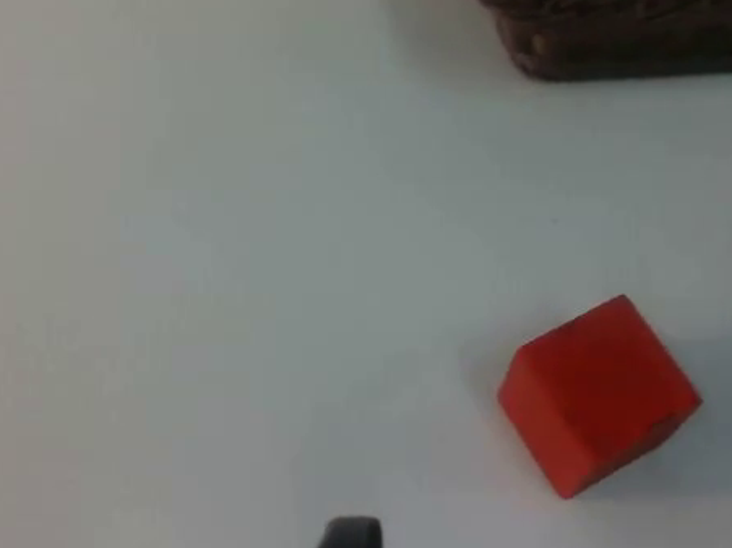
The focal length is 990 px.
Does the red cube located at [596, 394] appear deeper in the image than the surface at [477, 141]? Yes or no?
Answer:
no
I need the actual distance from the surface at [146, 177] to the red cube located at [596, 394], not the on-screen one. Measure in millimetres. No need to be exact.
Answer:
approx. 216 millimetres
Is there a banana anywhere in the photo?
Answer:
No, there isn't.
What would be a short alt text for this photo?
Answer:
Red cube on a pale surface near a dark brown object
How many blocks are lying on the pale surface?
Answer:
There is one block on the surface.
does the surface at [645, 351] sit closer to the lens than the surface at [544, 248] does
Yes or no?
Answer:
yes
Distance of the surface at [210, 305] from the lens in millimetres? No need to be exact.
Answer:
approx. 409 millimetres
